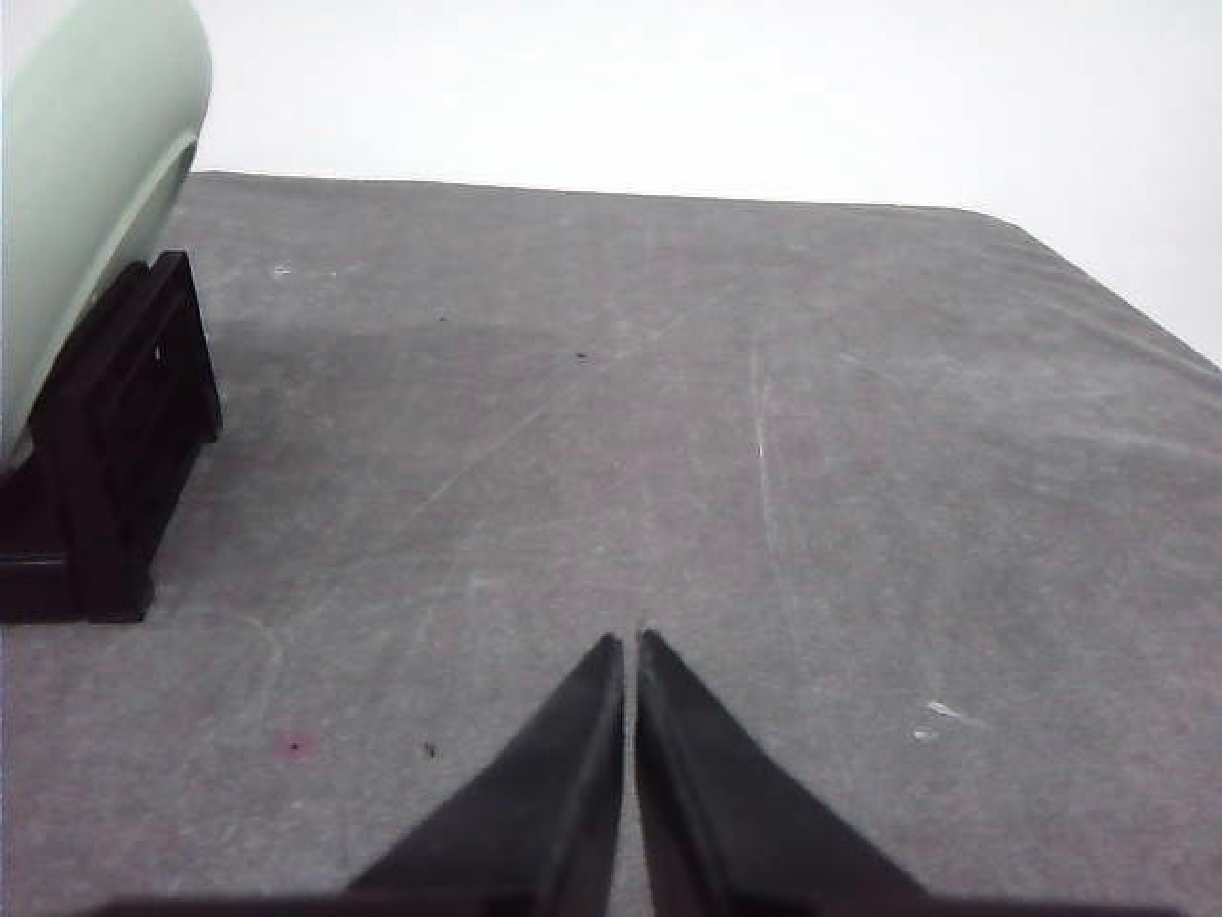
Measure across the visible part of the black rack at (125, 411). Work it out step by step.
Physical size ≈ 14.0 cm
Edge pixels: (43, 620), (188, 267)
Size in the image = sqrt((188 - 43)^2 + (620 - 267)^2) = 382 px
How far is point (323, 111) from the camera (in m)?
0.644
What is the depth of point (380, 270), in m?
0.533
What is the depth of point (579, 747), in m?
0.089
